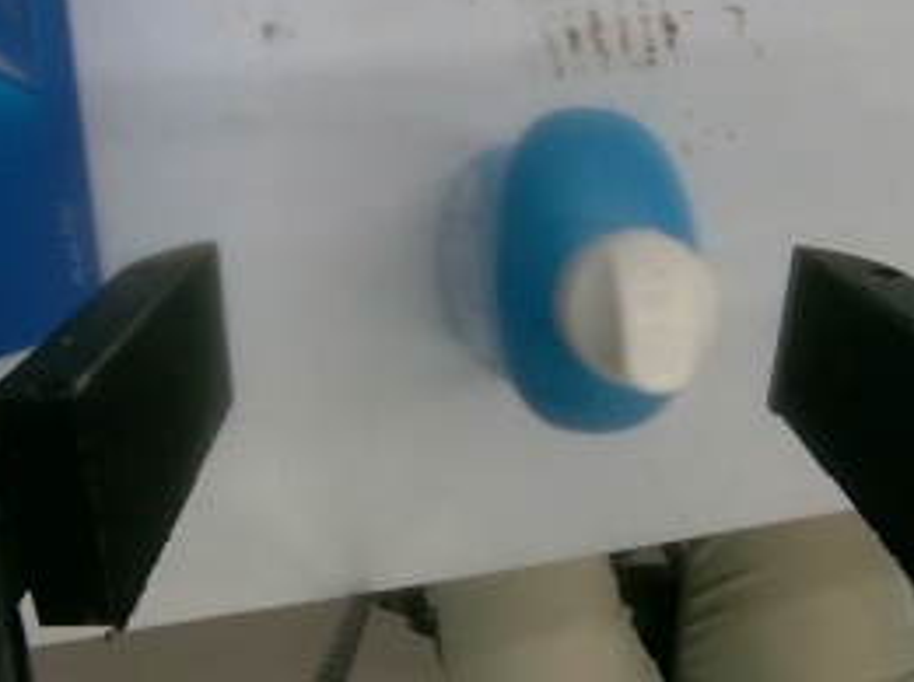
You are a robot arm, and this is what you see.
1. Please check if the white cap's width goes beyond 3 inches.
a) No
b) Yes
a
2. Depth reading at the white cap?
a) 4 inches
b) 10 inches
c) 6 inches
c
